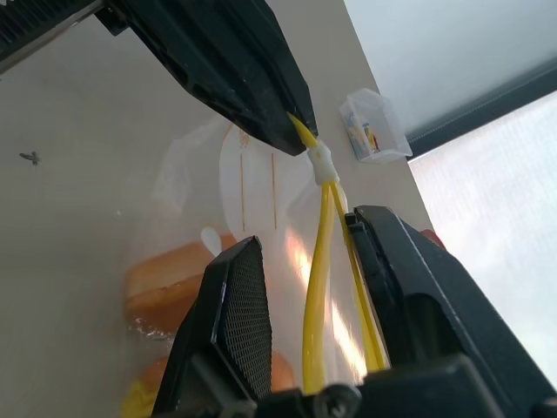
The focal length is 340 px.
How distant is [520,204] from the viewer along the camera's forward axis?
0.700 m

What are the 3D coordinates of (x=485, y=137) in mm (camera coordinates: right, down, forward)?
(447, -151, 721)

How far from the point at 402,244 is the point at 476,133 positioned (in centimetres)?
79.2

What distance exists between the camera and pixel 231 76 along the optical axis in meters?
0.099

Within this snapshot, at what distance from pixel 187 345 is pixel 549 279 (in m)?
0.807

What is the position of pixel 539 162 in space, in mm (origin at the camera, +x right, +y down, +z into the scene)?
(536, -93, 685)

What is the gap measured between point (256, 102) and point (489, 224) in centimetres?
77.8

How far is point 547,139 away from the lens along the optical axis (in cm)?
68.2

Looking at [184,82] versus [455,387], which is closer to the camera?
[455,387]

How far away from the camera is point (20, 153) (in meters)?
0.170

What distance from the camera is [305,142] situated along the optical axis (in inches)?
4.49

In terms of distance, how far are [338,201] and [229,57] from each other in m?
0.054

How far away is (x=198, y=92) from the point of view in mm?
104

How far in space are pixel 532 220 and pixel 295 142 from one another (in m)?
0.770

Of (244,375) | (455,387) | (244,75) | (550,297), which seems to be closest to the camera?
(455,387)

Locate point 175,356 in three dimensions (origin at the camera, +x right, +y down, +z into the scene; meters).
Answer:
(-0.019, 0.028, 0.064)

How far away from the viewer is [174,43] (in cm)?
9.4

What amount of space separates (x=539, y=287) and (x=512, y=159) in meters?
0.260

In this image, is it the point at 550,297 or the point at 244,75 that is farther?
the point at 550,297

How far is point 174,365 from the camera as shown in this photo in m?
0.063

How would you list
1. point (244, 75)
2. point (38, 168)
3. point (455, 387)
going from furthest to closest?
point (38, 168), point (244, 75), point (455, 387)

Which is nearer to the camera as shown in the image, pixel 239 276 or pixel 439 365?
pixel 439 365

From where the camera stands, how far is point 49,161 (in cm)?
18.1
